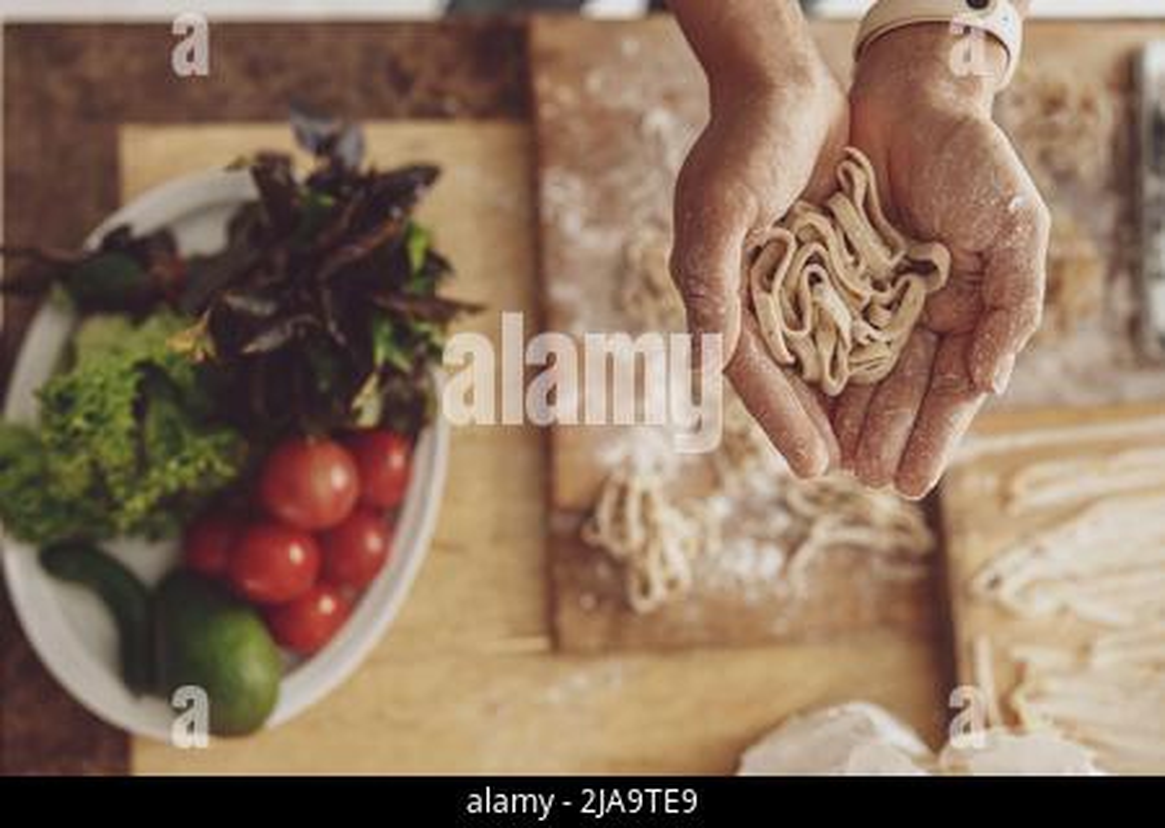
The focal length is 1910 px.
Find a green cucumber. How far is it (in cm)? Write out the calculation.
Pixel: (115, 601)
Edges: (73, 544), (151, 689)
Apparent span = √((151 − 73)² + (689 − 544)²) = 165 px
Actual span ≈ 9.3 cm
Distance = focal length × actual span / apparent span = 1910 × 9.3 / 165 = 107.7 cm
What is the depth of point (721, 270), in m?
0.85
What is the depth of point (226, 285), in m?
1.00
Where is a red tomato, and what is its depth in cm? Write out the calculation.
Pixel: (309, 485)
Edges: (260, 485), (358, 485)
Apparent span = 358 − 260 = 98 px
Actual span ≈ 5.4 cm
Distance = focal length × actual span / apparent span = 1910 × 5.4 / 98 = 105.2 cm
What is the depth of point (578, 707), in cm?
113.7
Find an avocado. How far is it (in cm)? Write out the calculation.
Pixel: (216, 653)
Edges: (166, 578), (262, 723)
Apparent span = √((262 − 166)² + (723 − 578)²) = 174 px
Actual span ≈ 9.5 cm
Distance = focal length × actual span / apparent span = 1910 × 9.5 / 174 = 104.3 cm
